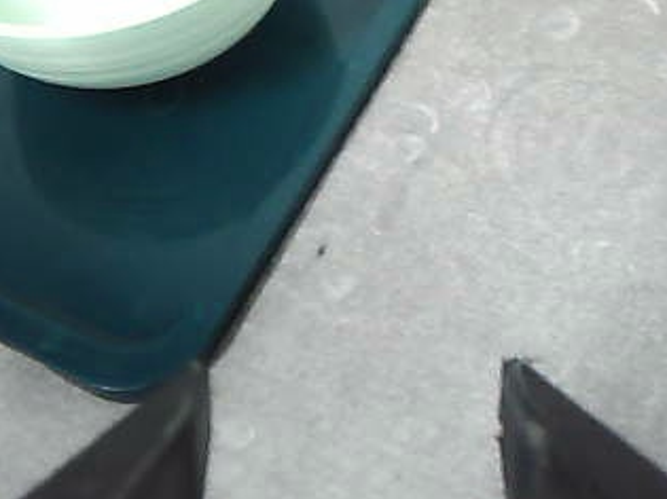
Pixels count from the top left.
What depth does the camera see point [327, 366] at?
Answer: approximately 0.273 m
What depth does the camera see point [445, 426] at?
Answer: approximately 0.261 m
What depth does the camera see point [361, 468] at?
Answer: approximately 0.258 m
What depth does the camera see point [183, 170] at?
Answer: approximately 0.305 m
What depth does the camera see point [172, 235] at?
Answer: approximately 0.293 m
What depth does the camera see point [454, 142] at?
Answer: approximately 0.304 m
Under 0.12 m from the camera, point [445, 445]?
Answer: no
